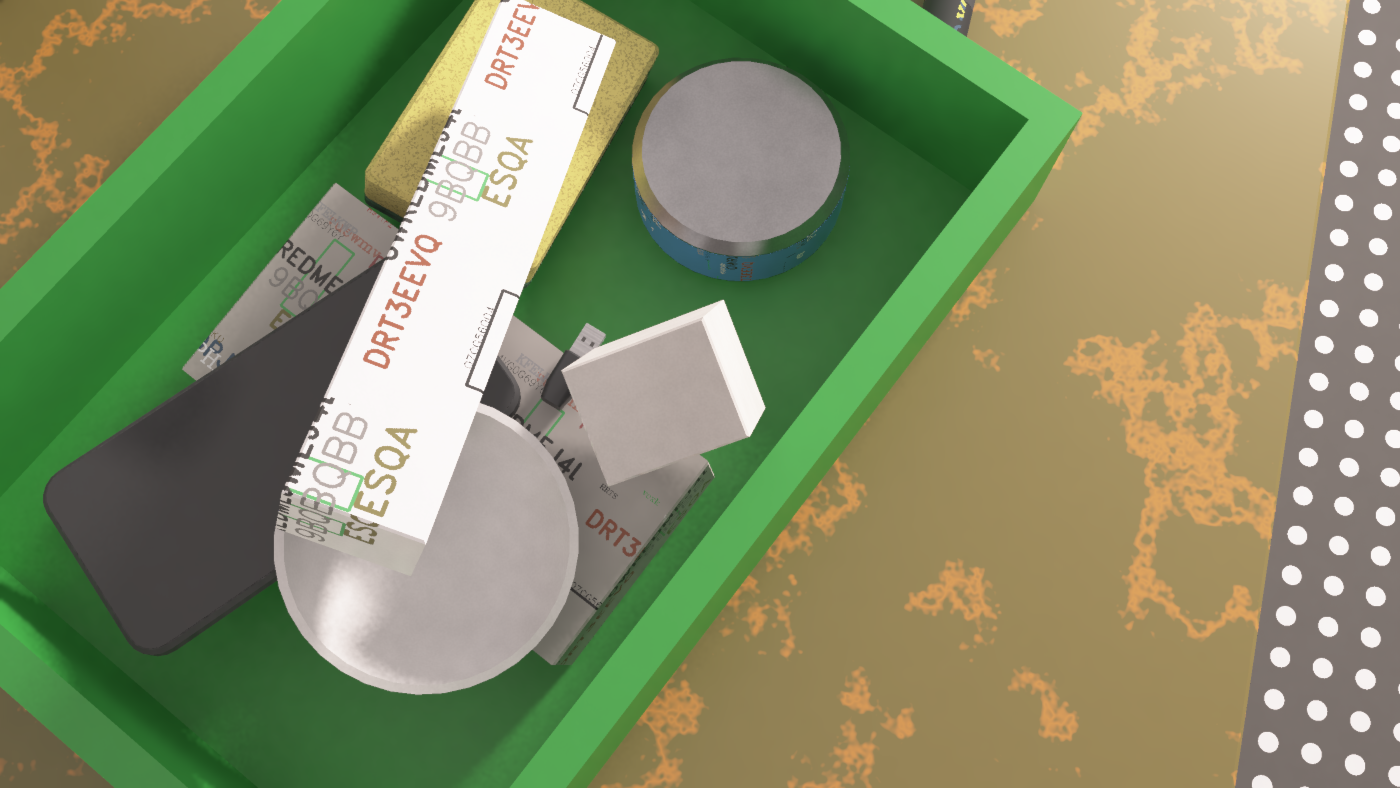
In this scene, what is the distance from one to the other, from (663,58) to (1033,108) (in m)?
0.17

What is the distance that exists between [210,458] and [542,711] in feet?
0.49

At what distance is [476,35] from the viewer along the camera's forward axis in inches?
20.97

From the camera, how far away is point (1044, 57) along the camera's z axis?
58.3cm

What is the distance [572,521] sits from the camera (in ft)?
1.51

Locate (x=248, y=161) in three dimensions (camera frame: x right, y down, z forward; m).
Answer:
(-0.174, -0.089, 0.527)

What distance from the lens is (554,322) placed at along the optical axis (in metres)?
0.55

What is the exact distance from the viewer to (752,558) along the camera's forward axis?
0.48 meters

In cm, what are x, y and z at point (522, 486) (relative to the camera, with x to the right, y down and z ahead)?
(-6.1, 3.2, 47.3)

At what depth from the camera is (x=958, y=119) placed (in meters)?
0.52

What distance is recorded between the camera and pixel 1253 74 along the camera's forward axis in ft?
1.90

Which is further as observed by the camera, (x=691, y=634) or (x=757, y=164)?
(x=757, y=164)

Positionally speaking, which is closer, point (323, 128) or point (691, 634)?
point (691, 634)

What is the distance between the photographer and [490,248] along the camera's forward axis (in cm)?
44.2

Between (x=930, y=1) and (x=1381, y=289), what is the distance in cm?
103.2

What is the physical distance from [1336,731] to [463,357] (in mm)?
1136

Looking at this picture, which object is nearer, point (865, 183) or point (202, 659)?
point (202, 659)
